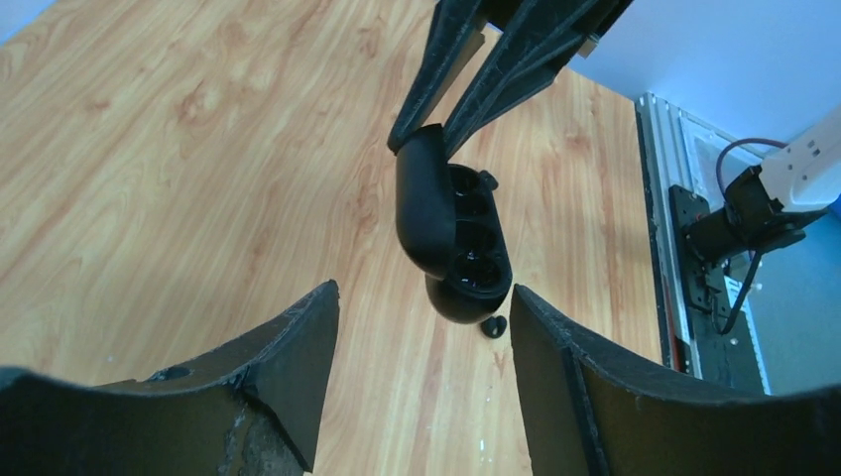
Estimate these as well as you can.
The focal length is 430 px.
For alignment with the case at (450, 239), what lateral step should the arm take? Answer: 8 mm to the right
